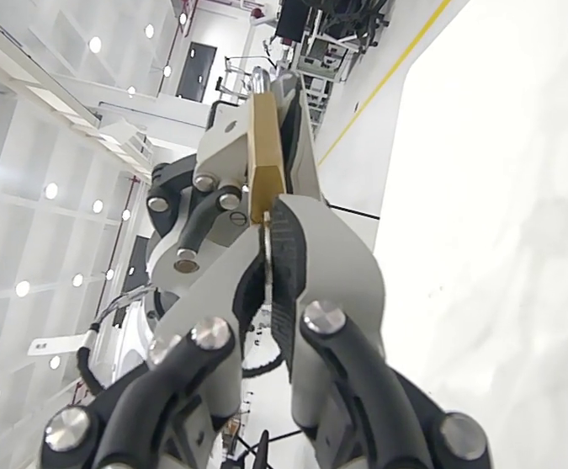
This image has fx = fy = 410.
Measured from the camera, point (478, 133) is 40.1 cm away.
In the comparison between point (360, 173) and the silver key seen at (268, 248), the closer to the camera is the silver key seen at (268, 248).
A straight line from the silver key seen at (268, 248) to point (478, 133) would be 35.7 cm long.
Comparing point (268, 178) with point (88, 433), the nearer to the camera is point (88, 433).
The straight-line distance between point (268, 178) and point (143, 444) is 8.1 cm.
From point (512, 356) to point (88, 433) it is 29.8 cm.
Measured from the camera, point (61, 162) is 484.6 cm away.
